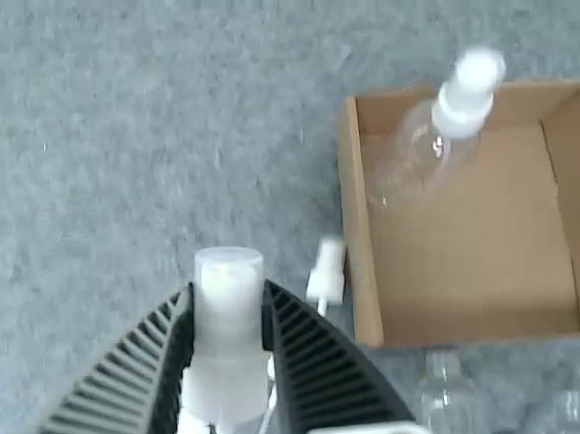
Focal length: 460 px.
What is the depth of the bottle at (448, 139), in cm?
30.0
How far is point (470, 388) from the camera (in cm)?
32.3
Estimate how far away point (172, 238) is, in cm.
37.4
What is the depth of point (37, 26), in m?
0.443
